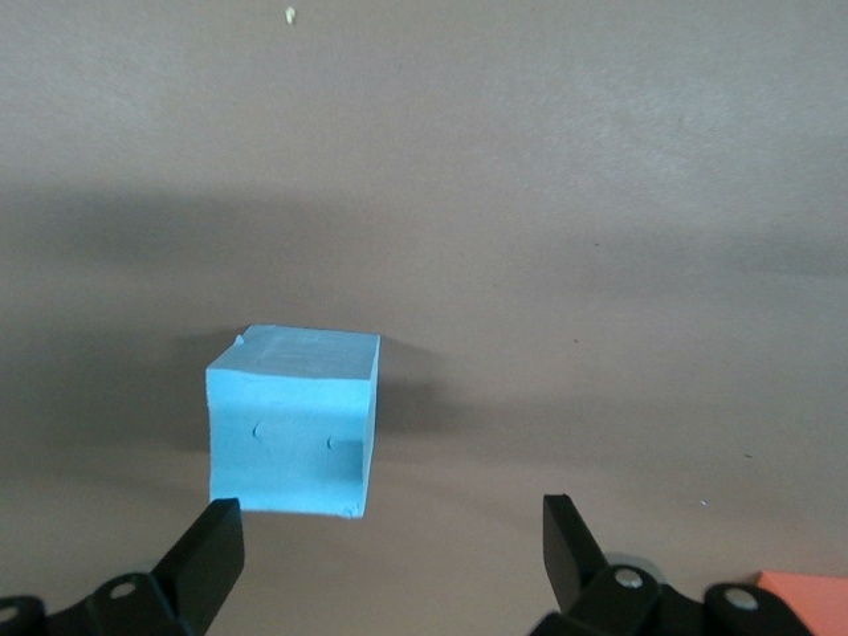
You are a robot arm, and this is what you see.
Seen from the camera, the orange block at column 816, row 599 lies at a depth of twenty-nine centimetres.
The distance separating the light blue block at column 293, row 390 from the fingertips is five centimetres.
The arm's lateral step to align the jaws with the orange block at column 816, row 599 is twenty-three centimetres to the right.
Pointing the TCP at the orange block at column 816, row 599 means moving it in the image down.
